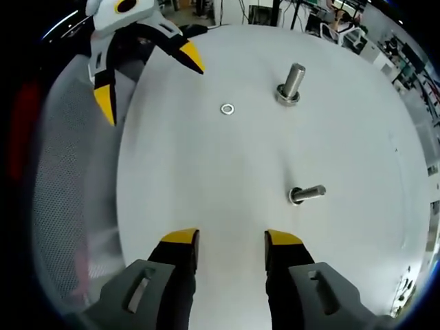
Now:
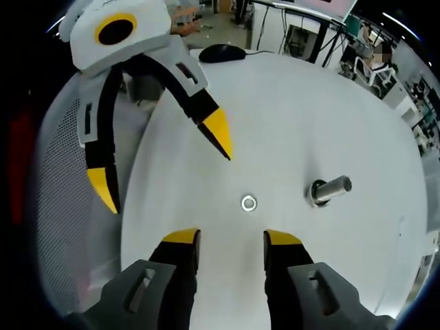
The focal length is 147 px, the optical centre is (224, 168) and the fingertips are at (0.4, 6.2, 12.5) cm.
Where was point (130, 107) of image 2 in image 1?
[122, 77]
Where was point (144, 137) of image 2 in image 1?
[132, 101]
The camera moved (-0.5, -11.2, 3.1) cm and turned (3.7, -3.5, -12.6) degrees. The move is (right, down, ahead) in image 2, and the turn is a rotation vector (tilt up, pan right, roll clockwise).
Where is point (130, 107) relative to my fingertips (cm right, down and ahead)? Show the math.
Same point in image 1: (122, 77)
Lens distortion: too large to triangulate
Estimated depth ~ 19.0 cm
Right of the camera ~ -15.4 cm
Down from the camera ~ -9.9 cm
Offset = (right, down, depth) - fingertips = (-15.4, -9.9, 19.0) - (0.4, 6.2, 12.5) = (-15.8, -16.1, 6.5) cm
Would the fingertips close on that exact spot? no
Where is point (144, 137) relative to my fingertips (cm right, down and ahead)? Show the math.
Same point in image 1: (132, 101)
Lens distortion: too large to triangulate
Estimated depth ~ 20.7 cm
Right of the camera ~ -12.8 cm
Down from the camera ~ -4.9 cm
Offset = (right, down, depth) - fingertips = (-12.8, -4.9, 20.7) - (0.4, 6.2, 12.5) = (-13.2, -11.1, 8.2) cm
Would the fingertips close on that exact spot? no
